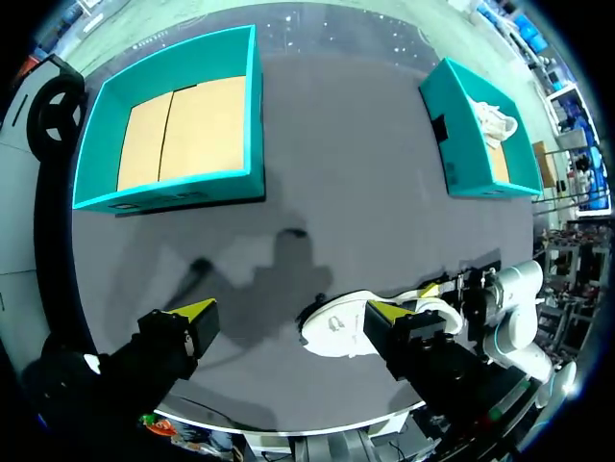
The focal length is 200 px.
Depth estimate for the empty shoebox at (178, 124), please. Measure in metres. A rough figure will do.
About 0.34m from the camera.
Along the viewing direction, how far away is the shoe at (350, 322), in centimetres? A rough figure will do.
Somewhere near 30cm.
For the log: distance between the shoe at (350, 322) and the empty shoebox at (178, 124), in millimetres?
Approximately 506mm.
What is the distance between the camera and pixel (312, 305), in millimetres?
354mm or so.
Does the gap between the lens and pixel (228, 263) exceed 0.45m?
No.
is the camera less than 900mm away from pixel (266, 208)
Yes.
